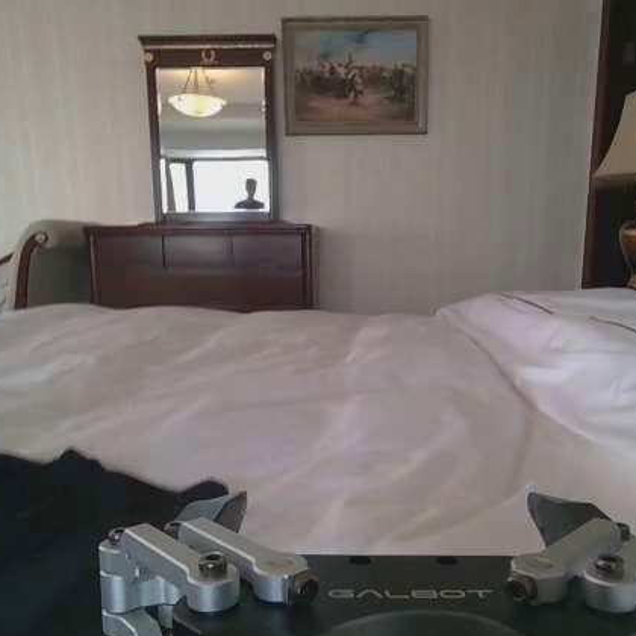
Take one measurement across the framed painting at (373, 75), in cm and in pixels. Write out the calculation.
Real size ≈ 77.3 cm
Edges: (285, 75), (426, 75)
Size in the image = 426 − 285 = 141 px
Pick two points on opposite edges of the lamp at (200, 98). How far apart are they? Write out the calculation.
Real size ≈ 22.5 cm
Edges: (184, 85), (217, 111)
Size in the image = √((217 − 184)² + (111 − 85)²) = 42 px
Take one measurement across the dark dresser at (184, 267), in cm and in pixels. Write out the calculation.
Real size ≈ 112.9 cm
Edges: (93, 267), (314, 267)
Size in the image = 314 − 93 = 221 px
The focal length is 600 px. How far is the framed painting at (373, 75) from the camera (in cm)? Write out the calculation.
Distance from the camera = focal length × real size / size in the image = 600 × 77.3 / 141 = 328.9 cm
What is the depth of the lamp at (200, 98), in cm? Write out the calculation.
Distance from the camera = focal length × real size / size in the image = 600 × 22.5 / 42 = 321.4 cm
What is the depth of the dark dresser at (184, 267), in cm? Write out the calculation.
Distance from the camera = focal length × real size / size in the image = 600 × 112.9 / 221 = 306.5 cm
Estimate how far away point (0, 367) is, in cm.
86.7
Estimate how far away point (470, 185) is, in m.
3.366
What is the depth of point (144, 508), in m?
0.440
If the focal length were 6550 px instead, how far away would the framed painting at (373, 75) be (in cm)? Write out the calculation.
Distance from the camera = focal length × real size / size in the image = 6550 × 77.3 / 141 = 3590.9 cm
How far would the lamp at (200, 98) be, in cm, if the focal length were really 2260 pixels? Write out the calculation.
Distance from the camera = focal length × real size / size in the image = 2260 × 22.5 / 42 = 1210.7 cm
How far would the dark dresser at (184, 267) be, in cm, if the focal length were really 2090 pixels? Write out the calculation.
Distance from the camera = focal length × real size / size in the image = 2090 × 112.9 / 221 = 1067.7 cm
